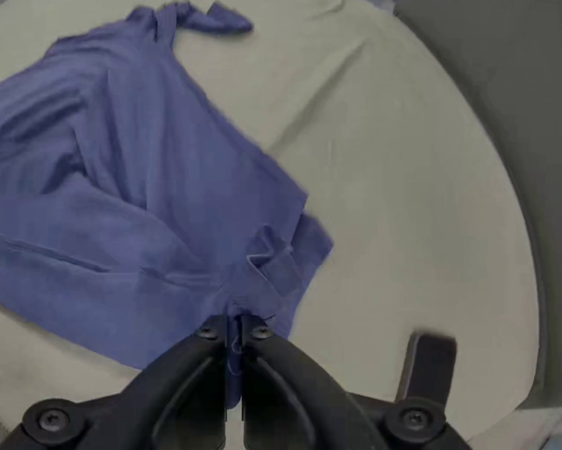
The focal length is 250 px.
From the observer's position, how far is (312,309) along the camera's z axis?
0.692 feet

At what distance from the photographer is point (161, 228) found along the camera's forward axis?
184 mm

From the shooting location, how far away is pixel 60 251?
0.503 ft

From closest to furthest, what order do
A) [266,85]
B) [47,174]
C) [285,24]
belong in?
1. [47,174]
2. [266,85]
3. [285,24]

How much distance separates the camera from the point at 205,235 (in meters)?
0.205

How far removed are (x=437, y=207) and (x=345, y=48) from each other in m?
0.365

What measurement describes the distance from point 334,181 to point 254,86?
0.549ft

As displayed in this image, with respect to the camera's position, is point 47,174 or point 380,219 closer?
point 47,174

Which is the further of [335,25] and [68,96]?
[335,25]

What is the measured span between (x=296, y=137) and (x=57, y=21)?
649 mm

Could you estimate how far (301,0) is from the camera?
54.6 centimetres

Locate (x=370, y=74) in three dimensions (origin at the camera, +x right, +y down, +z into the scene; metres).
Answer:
(0.180, -0.273, 0.404)

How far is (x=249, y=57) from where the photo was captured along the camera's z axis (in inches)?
13.02

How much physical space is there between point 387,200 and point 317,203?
0.307 feet

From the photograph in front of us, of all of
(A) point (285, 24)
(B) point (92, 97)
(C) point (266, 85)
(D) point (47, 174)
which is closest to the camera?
(D) point (47, 174)

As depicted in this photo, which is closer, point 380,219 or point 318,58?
point 380,219

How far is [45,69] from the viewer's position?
0.687 ft

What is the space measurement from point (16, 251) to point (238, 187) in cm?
22.0

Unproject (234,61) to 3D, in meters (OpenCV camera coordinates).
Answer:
(-0.060, -0.242, 0.317)

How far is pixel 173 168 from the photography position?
215mm

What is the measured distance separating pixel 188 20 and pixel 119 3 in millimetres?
288

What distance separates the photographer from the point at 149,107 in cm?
22.6

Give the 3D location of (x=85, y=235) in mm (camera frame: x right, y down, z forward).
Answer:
(-162, 11, 167)
